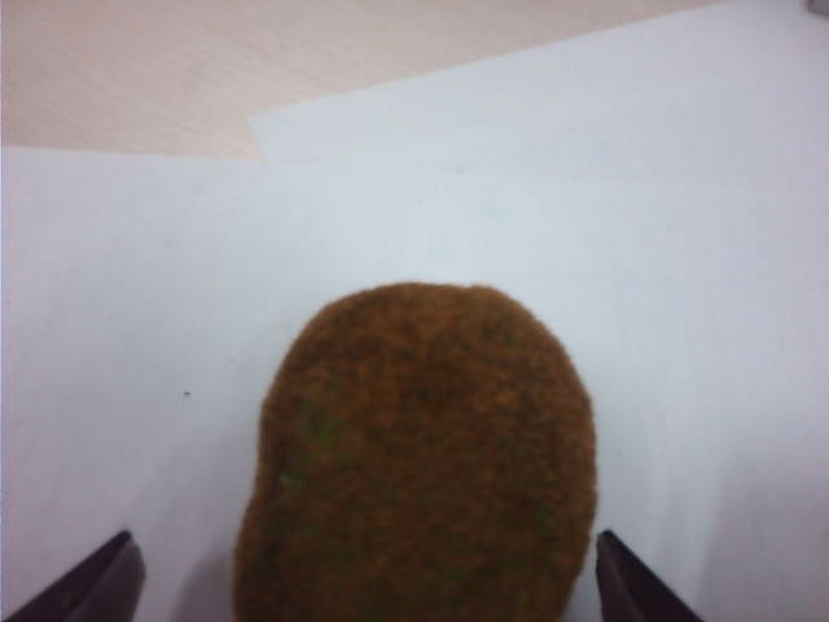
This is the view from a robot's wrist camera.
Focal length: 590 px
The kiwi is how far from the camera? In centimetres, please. The z-distance from the camera to the kiwi is 8.3 cm.
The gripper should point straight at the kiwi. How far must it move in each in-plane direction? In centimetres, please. You point straight at the kiwi after moving 0.9 cm to the right and 1.7 cm up.
